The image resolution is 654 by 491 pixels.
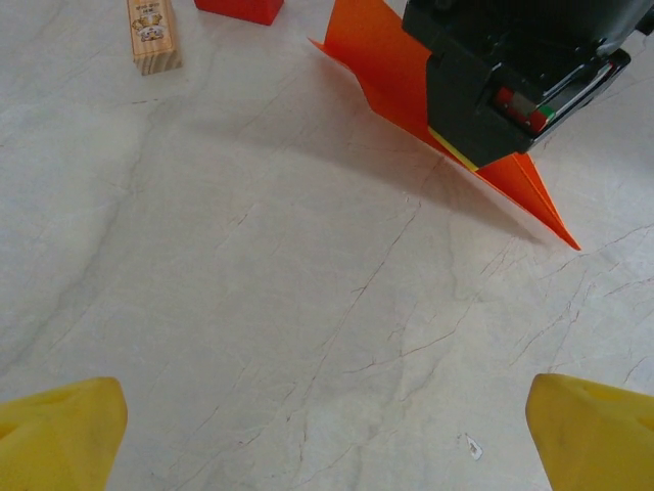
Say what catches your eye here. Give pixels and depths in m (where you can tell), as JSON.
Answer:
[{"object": "tan block", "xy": [153, 36], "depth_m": 0.267}, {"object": "red block", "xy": [240, 8]}]

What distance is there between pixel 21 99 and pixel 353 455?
1.000 feet

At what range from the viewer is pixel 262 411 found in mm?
196

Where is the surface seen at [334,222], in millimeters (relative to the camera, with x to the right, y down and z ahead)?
(8, -14, 231)

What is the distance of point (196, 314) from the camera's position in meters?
0.214

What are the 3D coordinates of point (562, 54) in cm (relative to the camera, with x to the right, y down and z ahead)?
(8.1, -6.4, 13.3)

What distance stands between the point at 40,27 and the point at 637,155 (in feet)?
1.365

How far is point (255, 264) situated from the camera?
0.731 ft

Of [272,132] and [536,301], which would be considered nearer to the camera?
[536,301]

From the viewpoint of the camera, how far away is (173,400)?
198mm

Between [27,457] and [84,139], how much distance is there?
241mm

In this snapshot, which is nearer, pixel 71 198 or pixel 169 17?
pixel 71 198

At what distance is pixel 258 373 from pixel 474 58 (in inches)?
6.58

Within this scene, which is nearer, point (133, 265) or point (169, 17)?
point (133, 265)

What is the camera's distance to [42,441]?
68 mm

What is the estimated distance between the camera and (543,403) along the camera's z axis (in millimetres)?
88

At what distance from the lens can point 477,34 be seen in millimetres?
138

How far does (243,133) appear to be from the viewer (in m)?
0.254
